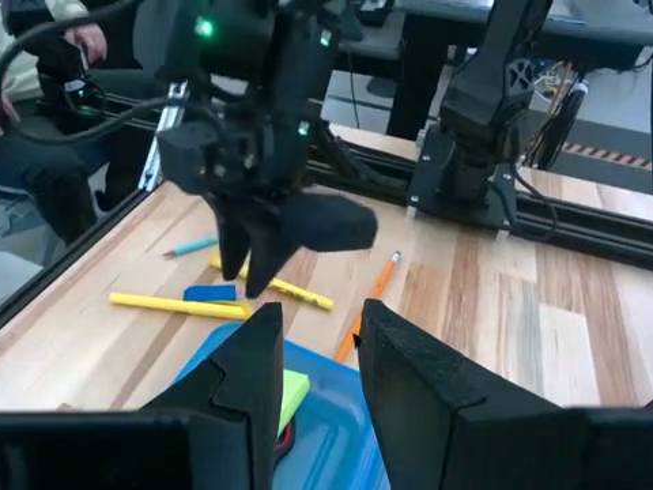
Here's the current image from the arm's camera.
Input: Sweeping your eyes across the image from left to right, which do you reach first, the orange pencil at pixel column 377, row 283 or the light-blue pen at pixel column 189, row 245?
Output: the light-blue pen
Input: A vertical line sweeps across the photo from right to left. Which does it reach last, the orange pencil at pixel column 377, row 283 or the light-blue pen at pixel column 189, row 245?
Output: the light-blue pen
